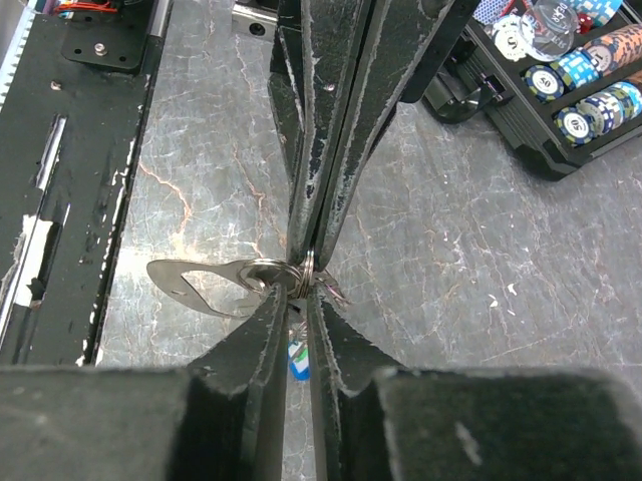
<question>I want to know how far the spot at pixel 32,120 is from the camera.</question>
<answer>approximately 36.2 cm</answer>
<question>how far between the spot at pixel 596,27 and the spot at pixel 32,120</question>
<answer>approximately 57.3 cm</answer>
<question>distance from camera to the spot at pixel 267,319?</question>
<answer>approximately 10.7 cm</answer>
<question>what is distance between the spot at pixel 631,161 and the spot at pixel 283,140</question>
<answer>approximately 49.8 cm</answer>
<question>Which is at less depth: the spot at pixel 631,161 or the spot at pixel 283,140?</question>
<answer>the spot at pixel 283,140</answer>
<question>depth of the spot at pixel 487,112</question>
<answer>approximately 45.5 cm</answer>
